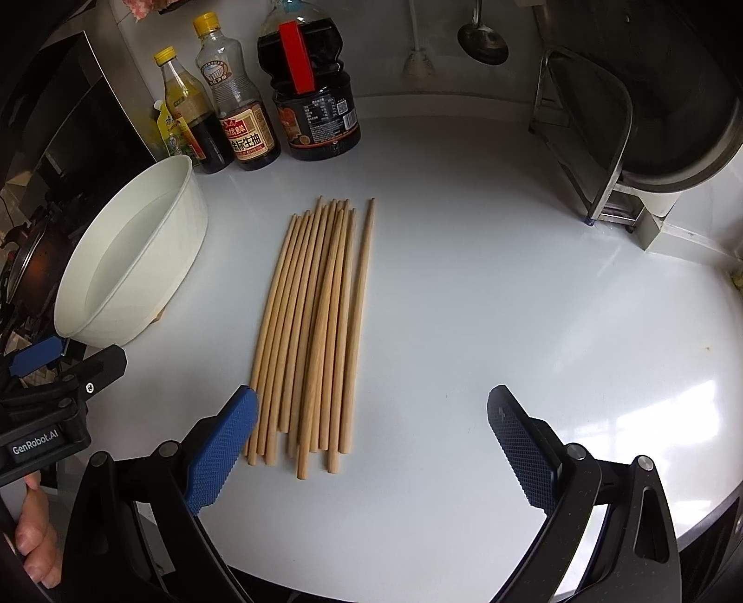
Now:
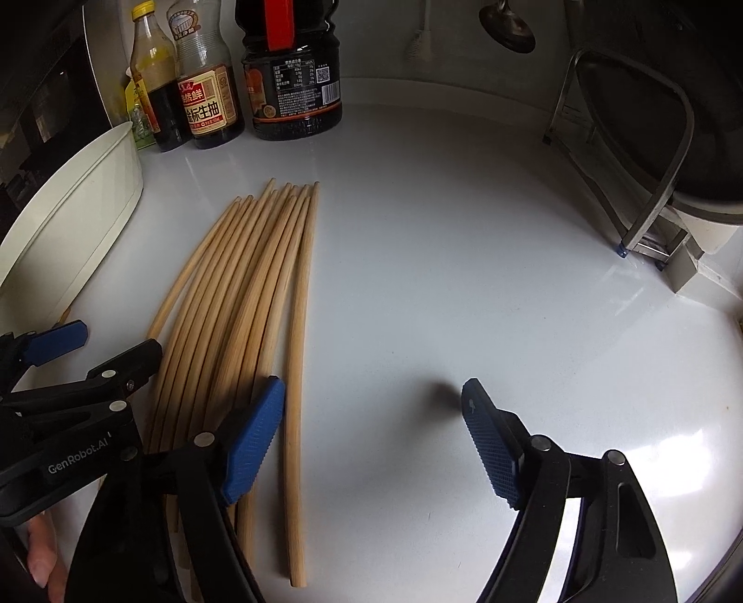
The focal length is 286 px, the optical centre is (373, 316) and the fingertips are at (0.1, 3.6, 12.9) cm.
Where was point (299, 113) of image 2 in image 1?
[328, 140]
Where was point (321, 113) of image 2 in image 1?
[345, 137]
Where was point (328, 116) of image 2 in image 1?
[350, 138]
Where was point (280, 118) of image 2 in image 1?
[314, 144]
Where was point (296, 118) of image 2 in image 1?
[327, 143]
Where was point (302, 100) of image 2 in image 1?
[329, 129]
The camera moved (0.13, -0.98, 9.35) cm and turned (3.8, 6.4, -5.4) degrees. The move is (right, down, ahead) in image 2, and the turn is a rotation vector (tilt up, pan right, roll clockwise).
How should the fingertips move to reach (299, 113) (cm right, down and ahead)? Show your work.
In image 1: (328, 140)
Lens distortion: too large to triangulate
Depth by eye ≈ 22.0 cm
Right of the camera ≈ -7.2 cm
Down from the camera ≈ -19.7 cm
From the fingertips = (right, down, depth) - fingertips = (-7.2, -19.7, 22.0) - (0.1, 3.6, 12.9) = (-7.3, -23.3, 9.1) cm
Between the fingers? no
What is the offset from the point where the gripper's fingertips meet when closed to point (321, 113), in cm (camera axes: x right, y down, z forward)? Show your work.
In image 1: (345, 137)
Lens distortion: too large to triangulate
Depth by eye ≈ 23.1 cm
Right of the camera ≈ -5.2 cm
Down from the camera ≈ -20.4 cm
From the fingertips = (right, down, depth) - fingertips = (-5.2, -20.4, 23.1) - (0.1, 3.6, 12.9) = (-5.3, -24.0, 10.2) cm
Between the fingers? no
